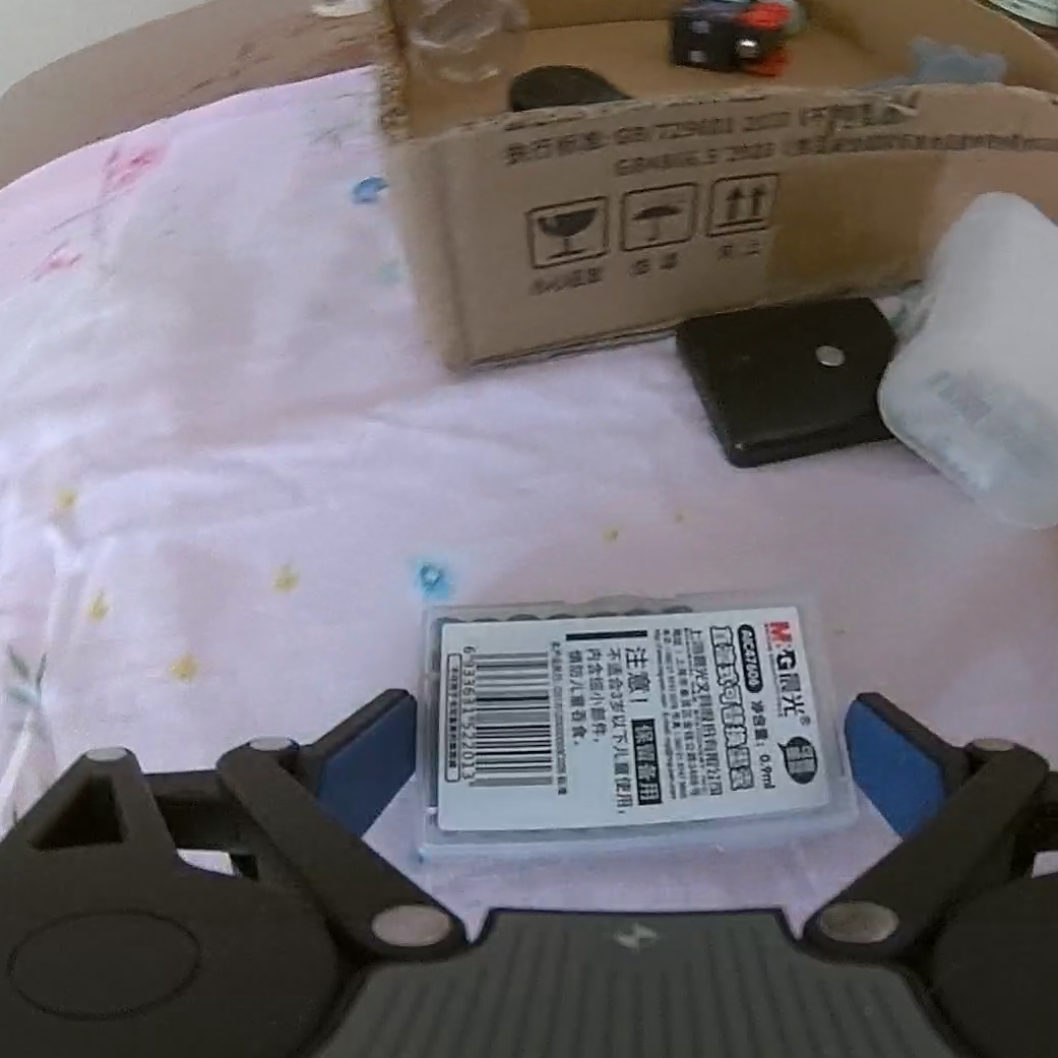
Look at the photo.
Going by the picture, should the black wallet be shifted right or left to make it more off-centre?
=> right
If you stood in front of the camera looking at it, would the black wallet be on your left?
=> yes
